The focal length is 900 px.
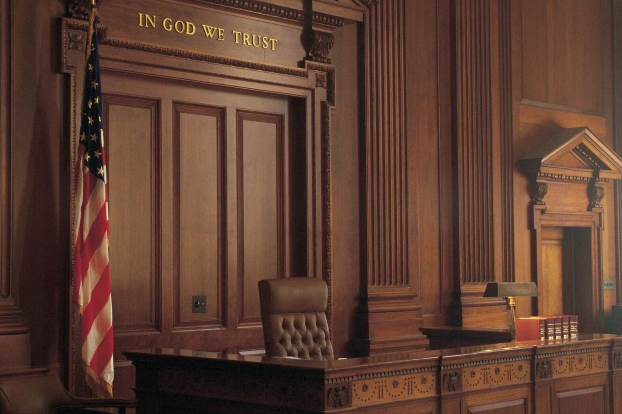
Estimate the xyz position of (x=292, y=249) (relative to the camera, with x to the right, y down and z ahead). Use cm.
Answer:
(-14, 31, 666)

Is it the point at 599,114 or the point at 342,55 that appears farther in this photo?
the point at 599,114

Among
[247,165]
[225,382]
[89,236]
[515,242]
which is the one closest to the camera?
[225,382]

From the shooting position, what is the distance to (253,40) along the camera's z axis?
252 inches

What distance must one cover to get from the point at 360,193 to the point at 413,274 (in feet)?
2.82

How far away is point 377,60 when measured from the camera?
23.7 feet

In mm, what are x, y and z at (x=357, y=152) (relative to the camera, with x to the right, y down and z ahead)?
(363, -426, 7095)

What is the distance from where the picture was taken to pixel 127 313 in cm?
573

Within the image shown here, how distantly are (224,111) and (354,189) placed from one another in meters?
1.30

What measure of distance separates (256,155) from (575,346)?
2548 millimetres

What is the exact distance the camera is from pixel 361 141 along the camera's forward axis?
7.11 meters

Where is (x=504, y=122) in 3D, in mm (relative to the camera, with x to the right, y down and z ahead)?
(1794, -784, 8368)

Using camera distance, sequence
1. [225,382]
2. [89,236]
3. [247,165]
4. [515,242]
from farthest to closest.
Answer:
[515,242]
[247,165]
[89,236]
[225,382]

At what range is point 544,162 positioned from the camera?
840 centimetres

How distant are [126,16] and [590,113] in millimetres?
5499

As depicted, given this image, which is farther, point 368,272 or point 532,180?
point 532,180

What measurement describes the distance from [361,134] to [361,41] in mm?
740

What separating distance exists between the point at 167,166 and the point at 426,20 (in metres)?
2.92

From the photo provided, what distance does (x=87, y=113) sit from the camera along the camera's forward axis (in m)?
5.28

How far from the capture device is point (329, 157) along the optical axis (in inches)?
268

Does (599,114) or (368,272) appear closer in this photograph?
(368,272)

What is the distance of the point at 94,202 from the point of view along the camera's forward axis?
522 centimetres

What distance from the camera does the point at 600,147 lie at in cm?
901
